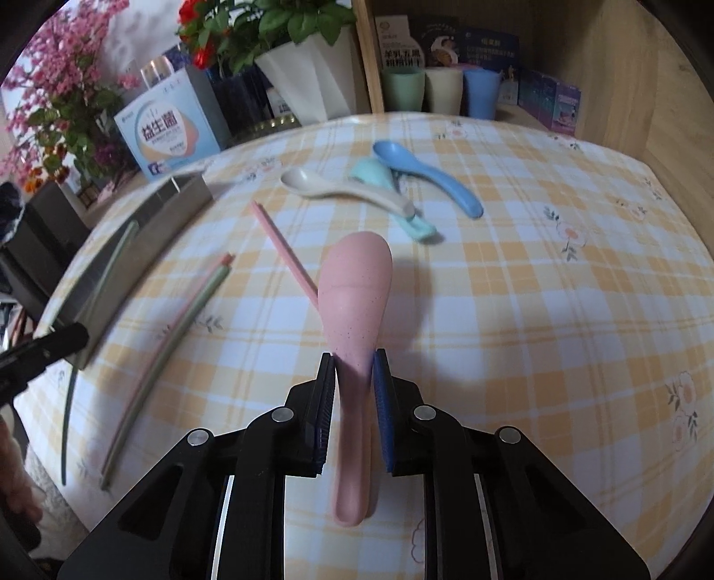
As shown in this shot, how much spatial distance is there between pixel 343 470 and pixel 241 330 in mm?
115

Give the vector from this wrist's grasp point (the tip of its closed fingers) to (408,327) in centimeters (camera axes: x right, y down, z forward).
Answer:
(3.1, -1.8, 2.9)

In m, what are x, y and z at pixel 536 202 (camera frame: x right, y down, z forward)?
(0.174, -0.089, 0.207)

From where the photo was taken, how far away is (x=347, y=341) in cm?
11.8

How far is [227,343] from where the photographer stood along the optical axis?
0.568 ft

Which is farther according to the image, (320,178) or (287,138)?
(287,138)

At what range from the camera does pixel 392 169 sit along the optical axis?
258 mm

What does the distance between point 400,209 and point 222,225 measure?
0.188 metres

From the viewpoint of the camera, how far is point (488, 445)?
6.4 centimetres

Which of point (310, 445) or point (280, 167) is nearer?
point (310, 445)

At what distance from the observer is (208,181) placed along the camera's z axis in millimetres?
357

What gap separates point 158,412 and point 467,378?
0.202 meters

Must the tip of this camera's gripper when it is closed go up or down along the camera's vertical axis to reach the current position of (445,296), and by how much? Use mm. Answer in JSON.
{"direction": "up", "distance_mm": 36}

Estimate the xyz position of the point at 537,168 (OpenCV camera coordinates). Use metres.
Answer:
(0.218, -0.151, 0.246)

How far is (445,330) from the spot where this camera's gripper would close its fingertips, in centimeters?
6.0

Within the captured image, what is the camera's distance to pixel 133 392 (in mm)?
156

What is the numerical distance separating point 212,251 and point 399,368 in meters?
0.204

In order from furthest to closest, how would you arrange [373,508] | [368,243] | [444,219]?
[444,219], [368,243], [373,508]

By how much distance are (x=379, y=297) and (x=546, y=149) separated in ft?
1.195

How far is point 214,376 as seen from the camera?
0.521ft

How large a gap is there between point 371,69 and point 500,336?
382 millimetres

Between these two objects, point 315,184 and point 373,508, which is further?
point 315,184

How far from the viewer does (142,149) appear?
0.474m

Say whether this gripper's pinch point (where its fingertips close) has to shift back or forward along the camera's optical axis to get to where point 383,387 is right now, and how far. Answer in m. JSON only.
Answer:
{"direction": "back", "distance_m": 0.037}

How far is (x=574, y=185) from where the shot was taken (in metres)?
0.220

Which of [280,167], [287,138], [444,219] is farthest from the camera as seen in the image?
[287,138]

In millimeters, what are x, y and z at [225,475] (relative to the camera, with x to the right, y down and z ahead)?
(-37, 52, 61)
